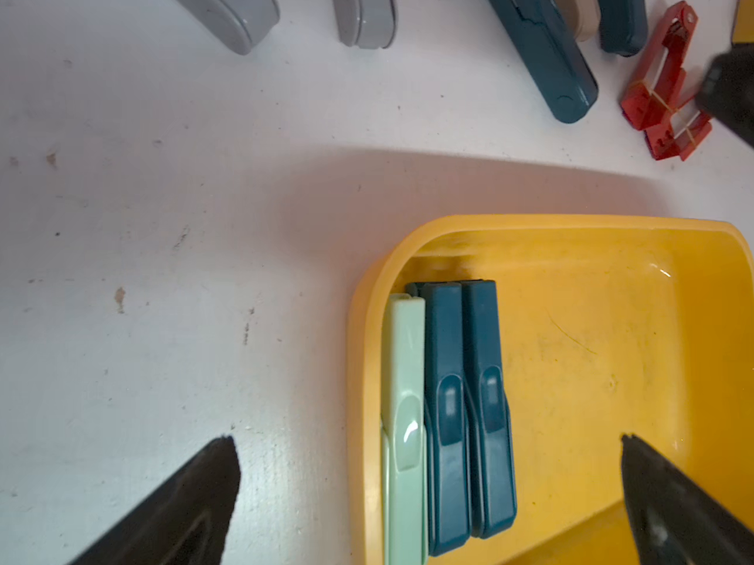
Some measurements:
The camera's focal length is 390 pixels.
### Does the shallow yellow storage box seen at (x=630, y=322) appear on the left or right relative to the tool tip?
Right.

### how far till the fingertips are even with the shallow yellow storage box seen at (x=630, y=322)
Approx. 216 mm.

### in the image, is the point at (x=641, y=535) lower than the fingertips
Yes.

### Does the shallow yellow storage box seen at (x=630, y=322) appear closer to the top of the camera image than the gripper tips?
Yes.

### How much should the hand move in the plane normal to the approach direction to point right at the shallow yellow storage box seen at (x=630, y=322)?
183 mm to the right / 130 mm down.

